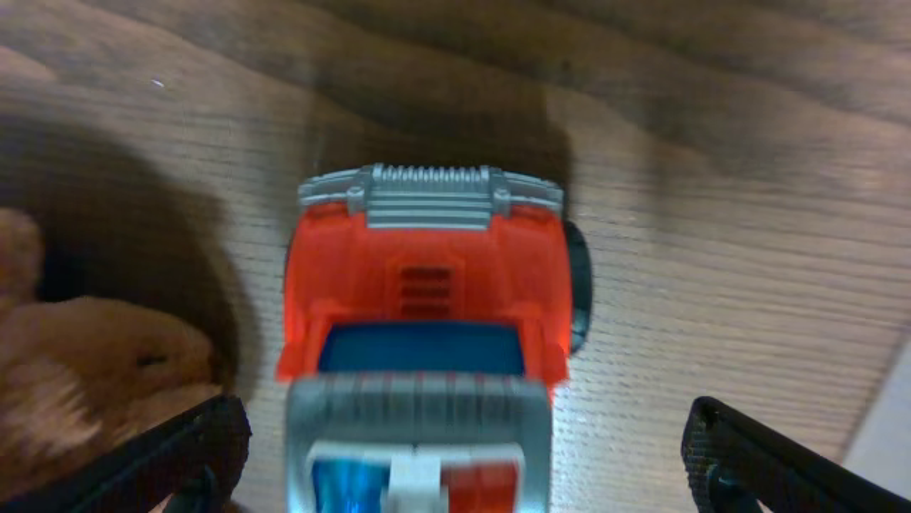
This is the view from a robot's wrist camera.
[INFO] gripper line to the brown plush toy, vertical (wrist cam) (inches; positive means up): +0.3
[INFO] sideways offset of the brown plush toy from fingertips (inches; positive means left): +3.0
